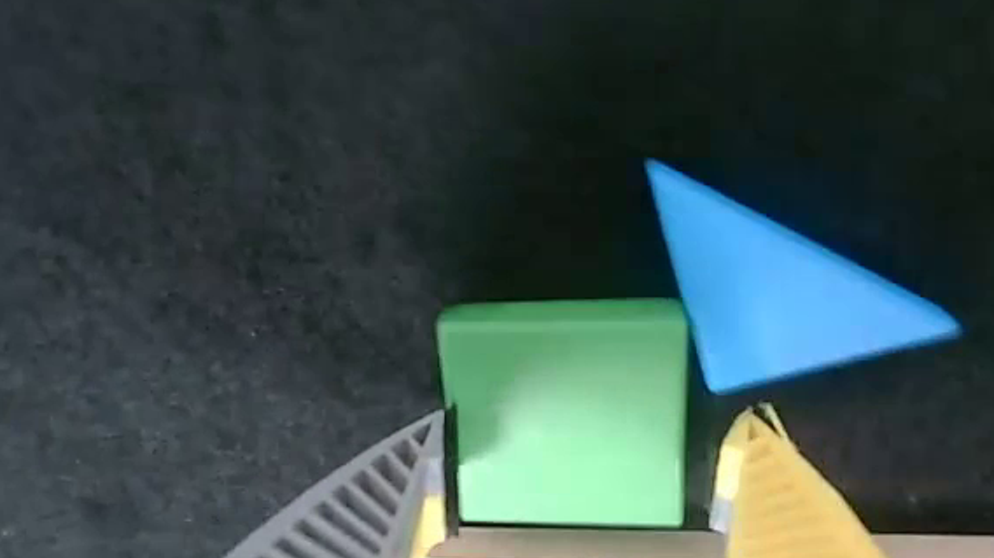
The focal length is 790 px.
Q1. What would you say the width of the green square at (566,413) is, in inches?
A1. approx. 1.3 in

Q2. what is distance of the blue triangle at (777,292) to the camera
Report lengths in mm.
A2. approx. 108 mm

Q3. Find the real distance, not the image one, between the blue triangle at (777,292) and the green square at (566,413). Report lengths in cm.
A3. approx. 3.4 cm

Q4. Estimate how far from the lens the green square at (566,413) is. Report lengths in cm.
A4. approx. 11.5 cm

